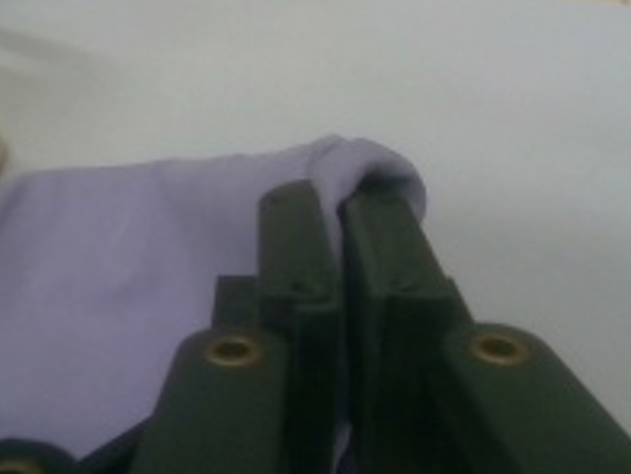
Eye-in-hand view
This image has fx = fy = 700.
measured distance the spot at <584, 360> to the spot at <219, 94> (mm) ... 201
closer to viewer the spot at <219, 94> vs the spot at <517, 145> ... spot at <517, 145>
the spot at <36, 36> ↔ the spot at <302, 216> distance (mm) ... 372
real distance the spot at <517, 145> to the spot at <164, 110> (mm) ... 168
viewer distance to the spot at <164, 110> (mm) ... 337
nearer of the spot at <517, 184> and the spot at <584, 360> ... spot at <584, 360>
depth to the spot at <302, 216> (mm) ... 99
